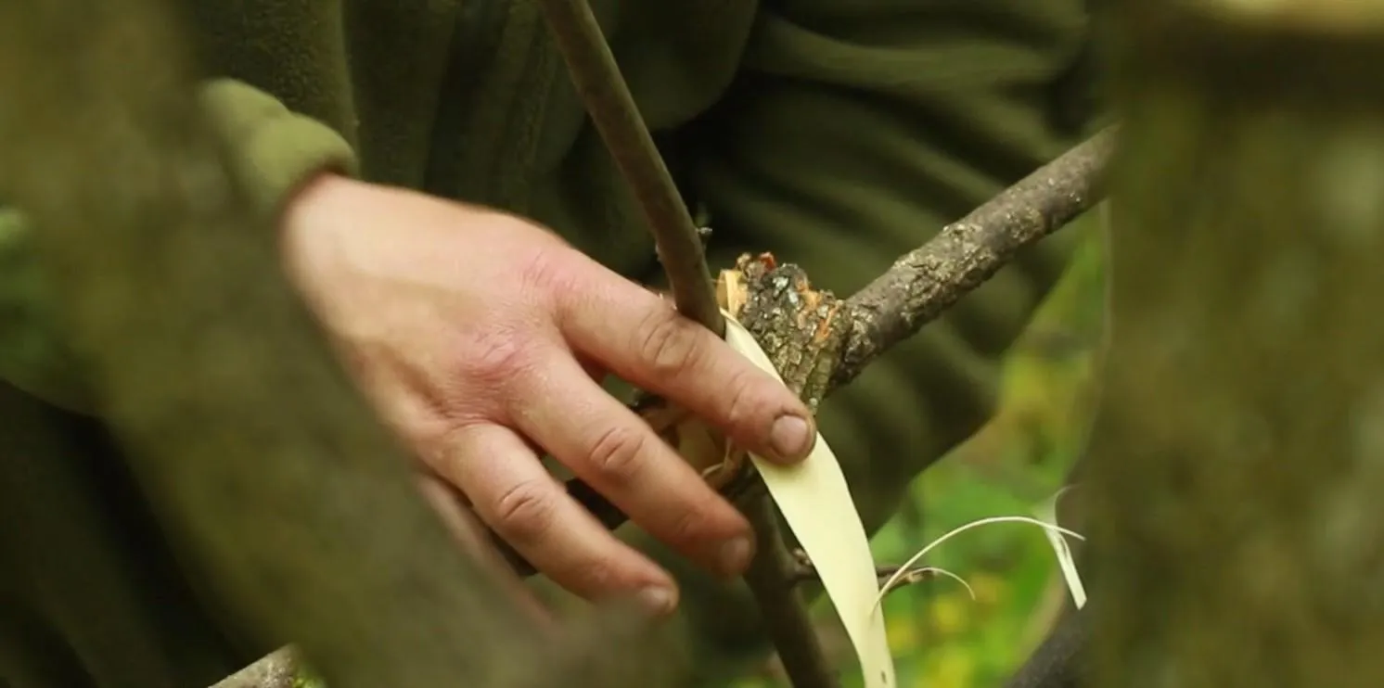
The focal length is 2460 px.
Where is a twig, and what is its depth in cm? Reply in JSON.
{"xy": [931, 278], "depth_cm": 77.5}
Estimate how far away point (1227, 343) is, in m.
0.398
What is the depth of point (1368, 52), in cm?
38.3
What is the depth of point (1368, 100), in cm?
38.5
